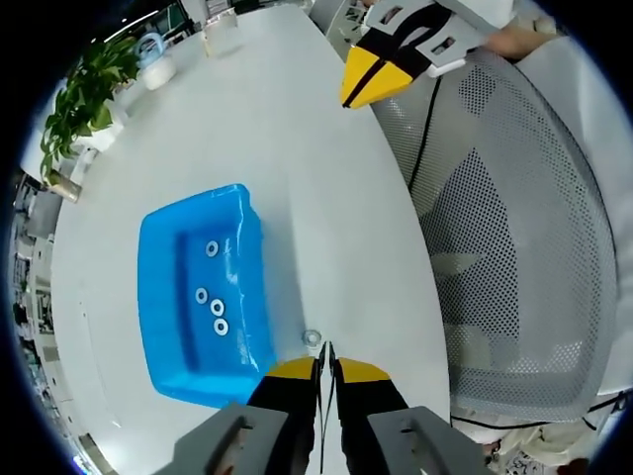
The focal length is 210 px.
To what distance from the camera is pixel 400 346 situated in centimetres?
16.7

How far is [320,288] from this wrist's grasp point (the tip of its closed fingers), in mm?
71

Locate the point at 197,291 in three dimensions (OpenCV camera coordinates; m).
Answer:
(-0.130, 0.033, 0.172)

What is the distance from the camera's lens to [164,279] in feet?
0.517

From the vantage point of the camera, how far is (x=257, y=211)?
7.53 inches

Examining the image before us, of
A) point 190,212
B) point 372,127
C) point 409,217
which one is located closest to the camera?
point 190,212

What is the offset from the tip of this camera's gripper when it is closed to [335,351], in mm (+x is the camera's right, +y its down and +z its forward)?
(2, 23, 52)

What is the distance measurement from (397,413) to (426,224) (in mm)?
194

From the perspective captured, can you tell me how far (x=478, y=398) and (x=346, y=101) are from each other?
0.925ft

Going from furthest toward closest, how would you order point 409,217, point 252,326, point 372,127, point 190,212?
1. point 372,127
2. point 409,217
3. point 190,212
4. point 252,326

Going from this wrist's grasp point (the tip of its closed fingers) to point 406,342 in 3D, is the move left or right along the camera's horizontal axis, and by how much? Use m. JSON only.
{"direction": "right", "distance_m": 0.066}

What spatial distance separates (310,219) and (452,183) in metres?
0.151

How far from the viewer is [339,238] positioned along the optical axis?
0.606 feet

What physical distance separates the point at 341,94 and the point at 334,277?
0.146 meters

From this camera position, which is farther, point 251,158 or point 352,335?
point 251,158

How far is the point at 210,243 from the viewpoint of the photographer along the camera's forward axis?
181 mm

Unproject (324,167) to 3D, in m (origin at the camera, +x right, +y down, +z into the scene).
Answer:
(-0.005, -0.091, 0.199)

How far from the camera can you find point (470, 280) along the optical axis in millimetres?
171

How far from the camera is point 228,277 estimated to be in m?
0.177

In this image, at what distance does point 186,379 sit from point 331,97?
0.368 meters

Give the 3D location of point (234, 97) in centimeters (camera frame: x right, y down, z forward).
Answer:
(-15.0, -25.3, 23.1)

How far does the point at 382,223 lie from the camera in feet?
0.613

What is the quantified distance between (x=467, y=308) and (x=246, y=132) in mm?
322

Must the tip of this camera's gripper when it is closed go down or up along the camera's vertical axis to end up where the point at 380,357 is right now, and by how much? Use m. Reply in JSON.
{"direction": "down", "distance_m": 0.031}

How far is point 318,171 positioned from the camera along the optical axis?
0.198 meters

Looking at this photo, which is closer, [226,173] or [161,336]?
[161,336]

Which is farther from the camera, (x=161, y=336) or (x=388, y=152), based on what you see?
(x=388, y=152)
